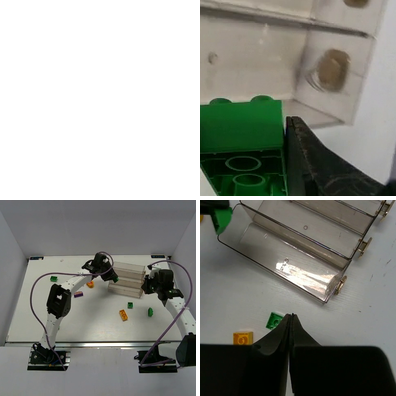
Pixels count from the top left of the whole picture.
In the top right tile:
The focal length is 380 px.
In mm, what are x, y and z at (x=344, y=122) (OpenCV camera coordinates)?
(40, 21, 338)

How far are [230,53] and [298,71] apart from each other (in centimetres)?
9.0

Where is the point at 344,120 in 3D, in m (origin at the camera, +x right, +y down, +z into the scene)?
(0.040, 0.019, 0.339)

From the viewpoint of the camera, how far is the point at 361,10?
12.78 inches

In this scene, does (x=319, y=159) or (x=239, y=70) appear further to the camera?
(x=239, y=70)

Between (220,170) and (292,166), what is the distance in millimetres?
47

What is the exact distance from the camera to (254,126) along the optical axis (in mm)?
137

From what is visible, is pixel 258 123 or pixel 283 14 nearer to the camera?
pixel 258 123

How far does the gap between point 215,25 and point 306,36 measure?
10.8 cm

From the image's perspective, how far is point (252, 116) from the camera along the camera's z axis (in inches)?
5.45

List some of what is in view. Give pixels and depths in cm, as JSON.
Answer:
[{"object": "green brick", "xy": [238, 135], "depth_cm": 13.5}]

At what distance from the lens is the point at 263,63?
12.72 inches

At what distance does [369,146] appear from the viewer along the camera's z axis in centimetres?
54.5

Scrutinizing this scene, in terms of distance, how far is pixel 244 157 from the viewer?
0.454 ft

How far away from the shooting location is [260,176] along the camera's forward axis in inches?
5.97

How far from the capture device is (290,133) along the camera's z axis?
0.402ft

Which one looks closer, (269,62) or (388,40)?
(269,62)
